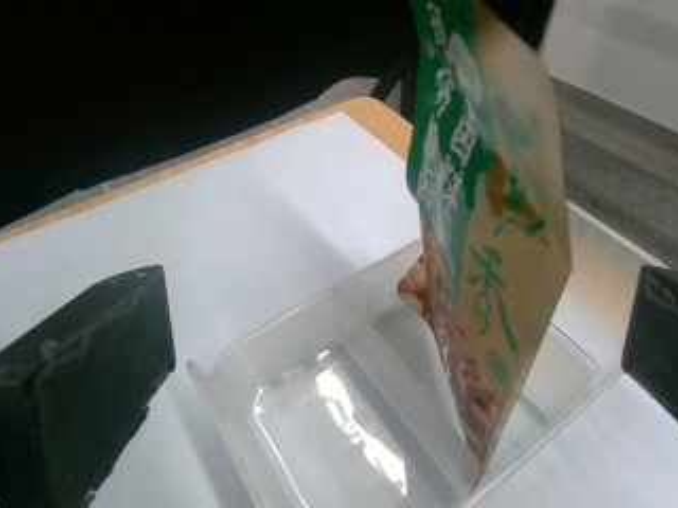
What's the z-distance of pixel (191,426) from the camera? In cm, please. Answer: 29.5 cm.
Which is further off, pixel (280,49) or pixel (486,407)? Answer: Pixel (280,49).
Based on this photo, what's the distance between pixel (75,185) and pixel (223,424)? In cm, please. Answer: 133.0 cm.
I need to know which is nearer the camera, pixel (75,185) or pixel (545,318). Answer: Pixel (545,318).
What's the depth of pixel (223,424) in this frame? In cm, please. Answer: 21.2 cm.
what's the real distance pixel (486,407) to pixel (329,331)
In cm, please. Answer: 13.3 cm.
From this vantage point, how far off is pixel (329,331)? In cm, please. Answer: 30.9 cm.
